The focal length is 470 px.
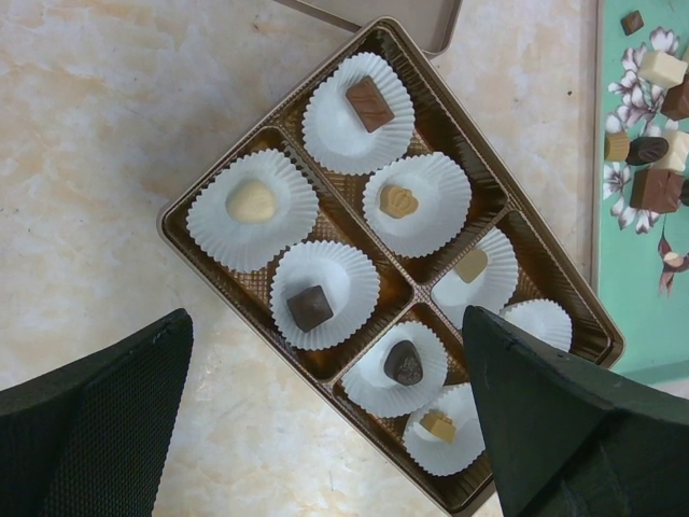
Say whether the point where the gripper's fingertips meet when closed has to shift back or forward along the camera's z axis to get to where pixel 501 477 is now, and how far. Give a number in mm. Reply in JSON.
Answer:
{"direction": "back", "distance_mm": 31}

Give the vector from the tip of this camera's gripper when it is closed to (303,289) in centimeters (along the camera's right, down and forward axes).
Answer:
(-2.5, 0.3, 18.8)

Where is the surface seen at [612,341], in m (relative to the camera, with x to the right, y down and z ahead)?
(0.217, 0.068, 0.383)

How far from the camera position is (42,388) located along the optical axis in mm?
82

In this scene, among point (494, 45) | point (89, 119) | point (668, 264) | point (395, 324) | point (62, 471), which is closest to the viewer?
point (62, 471)

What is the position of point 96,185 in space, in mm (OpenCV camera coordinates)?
(-167, -49, 305)

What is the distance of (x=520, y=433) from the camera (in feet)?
0.346

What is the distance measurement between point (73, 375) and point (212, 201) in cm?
23.4

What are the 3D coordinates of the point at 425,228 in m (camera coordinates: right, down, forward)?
(0.061, -0.023, 0.357)

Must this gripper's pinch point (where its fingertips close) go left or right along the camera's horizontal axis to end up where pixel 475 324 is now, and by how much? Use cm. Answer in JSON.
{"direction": "right", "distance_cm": 4.4}

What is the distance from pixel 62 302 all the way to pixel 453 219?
28.3cm

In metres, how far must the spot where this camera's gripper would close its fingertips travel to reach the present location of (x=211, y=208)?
0.192

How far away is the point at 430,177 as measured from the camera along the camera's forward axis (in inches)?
13.95

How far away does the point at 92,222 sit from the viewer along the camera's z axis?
0.307 m

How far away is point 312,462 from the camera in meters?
0.377

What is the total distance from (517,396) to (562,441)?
2.1 centimetres

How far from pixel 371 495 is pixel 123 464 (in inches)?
13.65

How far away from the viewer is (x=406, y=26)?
0.350 m

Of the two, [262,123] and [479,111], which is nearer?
[262,123]

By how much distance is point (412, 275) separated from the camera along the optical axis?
34.3cm

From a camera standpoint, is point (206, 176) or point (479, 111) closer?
point (206, 176)

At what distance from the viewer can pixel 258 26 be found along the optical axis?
1.054 ft

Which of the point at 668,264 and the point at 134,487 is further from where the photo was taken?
the point at 668,264

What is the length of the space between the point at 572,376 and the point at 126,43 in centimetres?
32.5

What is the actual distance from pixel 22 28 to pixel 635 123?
0.482 m

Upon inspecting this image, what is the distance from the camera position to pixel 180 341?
135 mm

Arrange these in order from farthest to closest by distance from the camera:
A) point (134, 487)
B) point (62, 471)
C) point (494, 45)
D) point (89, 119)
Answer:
point (494, 45), point (89, 119), point (134, 487), point (62, 471)
